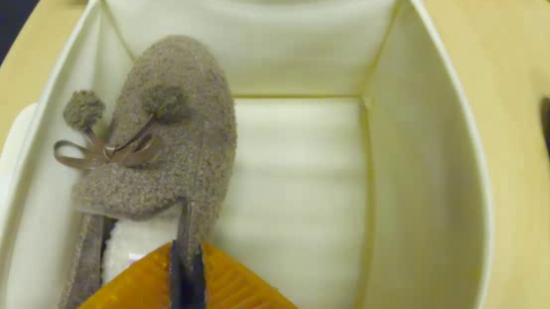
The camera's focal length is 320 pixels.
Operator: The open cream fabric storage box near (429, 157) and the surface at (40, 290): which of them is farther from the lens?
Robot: the open cream fabric storage box near (429, 157)
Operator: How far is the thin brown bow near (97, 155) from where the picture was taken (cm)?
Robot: 14.2 centimetres
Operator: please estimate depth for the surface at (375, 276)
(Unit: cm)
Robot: 21.0 centimetres
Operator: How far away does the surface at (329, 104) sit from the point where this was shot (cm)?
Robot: 28.4 centimetres
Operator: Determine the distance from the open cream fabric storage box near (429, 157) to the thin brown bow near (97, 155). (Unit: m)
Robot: 0.172 metres
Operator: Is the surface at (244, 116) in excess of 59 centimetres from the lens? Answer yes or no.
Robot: no
